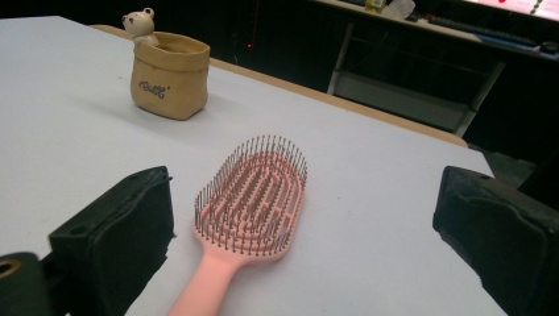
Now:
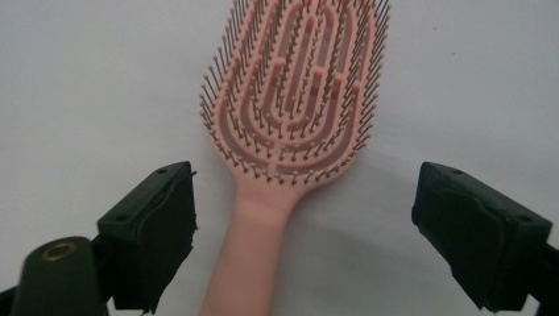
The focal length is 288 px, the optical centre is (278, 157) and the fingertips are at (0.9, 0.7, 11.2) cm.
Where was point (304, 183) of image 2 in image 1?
[248, 255]
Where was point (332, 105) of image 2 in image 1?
[272, 223]
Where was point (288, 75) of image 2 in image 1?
[247, 203]
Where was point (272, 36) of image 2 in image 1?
[241, 185]
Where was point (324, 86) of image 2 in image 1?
[268, 212]
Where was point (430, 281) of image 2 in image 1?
out of view
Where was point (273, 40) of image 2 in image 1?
[241, 186]
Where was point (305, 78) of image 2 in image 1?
[257, 206]
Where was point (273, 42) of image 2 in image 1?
[241, 188]
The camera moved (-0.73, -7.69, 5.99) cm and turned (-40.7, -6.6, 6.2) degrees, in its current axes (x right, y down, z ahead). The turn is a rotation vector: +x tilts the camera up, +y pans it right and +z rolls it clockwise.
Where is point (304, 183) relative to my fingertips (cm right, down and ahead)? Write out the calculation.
Same point in image 1: (248, 255)
Lens distortion: small
With the camera's turn undone = (248, 255) rotated by (40.7, 6.6, -6.2) degrees = (282, 42)
Parallax in y = 42 - 183 = -141 px
Pixels from centre = 42 - 157 = -115 px
Depth = (focal length * move down - pixels from centre * move ahead) / parallax = (288 * (-7.69) - (-115) * 5.99) / (-141) = (-2214.72 - (-688.85)) / (-141) = -1525.87 / (-141) = 10.8 cm
Right of the camera = (x - centre x) * depth / focal length = (304 - 278) * 10.8 / 288 = 1.0 cm
Down from the camera = (y - centre y) * depth / focal length = (183 - 157) * 10.8 / 288 = 1.0 cm
Offset = (right, down, depth) - fingertips = (1.0, 1.0, 10.8) - (0.9, 0.7, 11.2) = (0.1, 0.3, -0.4) cm
Would closing now pinch that exact spot? yes
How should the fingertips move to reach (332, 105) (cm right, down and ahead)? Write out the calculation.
Same point in image 1: (272, 223)
Lens distortion: small
With the camera's turn undone = (272, 223) rotated by (40.7, 6.6, -6.2) degrees = (303, 3)
Parallax in y = 3 - 105 = -102 px
Pixels from centre = 3 - 157 = -154 px
Depth = (focal length * move down - pixels from centre * move ahead) / parallax = (288 * (-7.69) - (-154) * 5.99) / (-102) = (-2214.72 - (-922.46)) / (-102) = -1292.26 / (-102) = 12.7 cm
Right of the camera = (x - centre x) * depth / focal length = (332 - 278) * 12.7 / 288 = 2.4 cm
Down from the camera = (y - centre y) * depth / focal length = (105 - 157) * 12.7 / 288 = -2.3 cm
Offset = (right, down, depth) - fingertips = (2.4, -2.3, 12.7) - (0.9, 0.7, 11.2) = (1.5, -3.0, 1.5) cm
Would closing now pinch that exact spot? no
